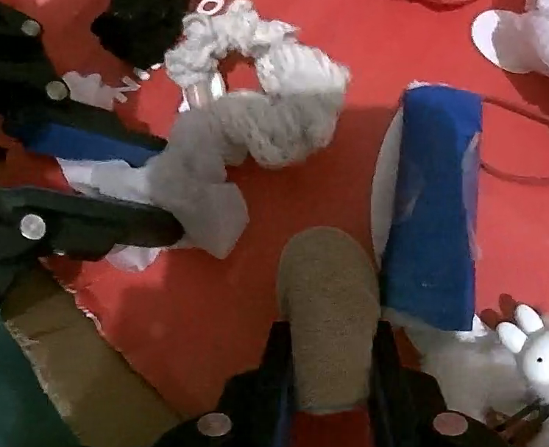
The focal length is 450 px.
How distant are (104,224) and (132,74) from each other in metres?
0.09

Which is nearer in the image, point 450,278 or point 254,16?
point 450,278

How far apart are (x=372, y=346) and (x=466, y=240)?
0.04 m

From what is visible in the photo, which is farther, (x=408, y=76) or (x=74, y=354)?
(x=408, y=76)

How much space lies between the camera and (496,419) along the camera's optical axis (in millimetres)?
101

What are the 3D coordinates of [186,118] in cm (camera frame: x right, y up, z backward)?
(-2.9, 3.3, -14.1)

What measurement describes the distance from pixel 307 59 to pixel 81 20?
13.8 cm

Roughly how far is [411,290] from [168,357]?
0.08 metres

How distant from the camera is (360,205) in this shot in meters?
0.14

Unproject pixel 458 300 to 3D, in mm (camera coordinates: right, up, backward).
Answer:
(48, -20, -110)

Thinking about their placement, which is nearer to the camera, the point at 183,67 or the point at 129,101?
the point at 183,67

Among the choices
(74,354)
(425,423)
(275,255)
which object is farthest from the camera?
(275,255)

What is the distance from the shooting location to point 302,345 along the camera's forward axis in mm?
102

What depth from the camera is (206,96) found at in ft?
0.45

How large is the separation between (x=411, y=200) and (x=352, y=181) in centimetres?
2.6

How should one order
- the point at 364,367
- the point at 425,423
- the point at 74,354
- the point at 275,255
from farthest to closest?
the point at 275,255
the point at 74,354
the point at 364,367
the point at 425,423

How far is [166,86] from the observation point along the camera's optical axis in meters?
0.18

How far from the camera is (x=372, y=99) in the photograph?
0.494 ft

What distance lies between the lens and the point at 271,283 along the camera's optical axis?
0.454 ft

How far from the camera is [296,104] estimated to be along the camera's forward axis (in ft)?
0.38

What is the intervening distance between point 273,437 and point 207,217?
0.07 meters

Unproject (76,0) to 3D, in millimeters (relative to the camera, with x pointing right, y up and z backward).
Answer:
(-100, 107, -188)

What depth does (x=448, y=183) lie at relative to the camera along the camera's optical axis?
118mm
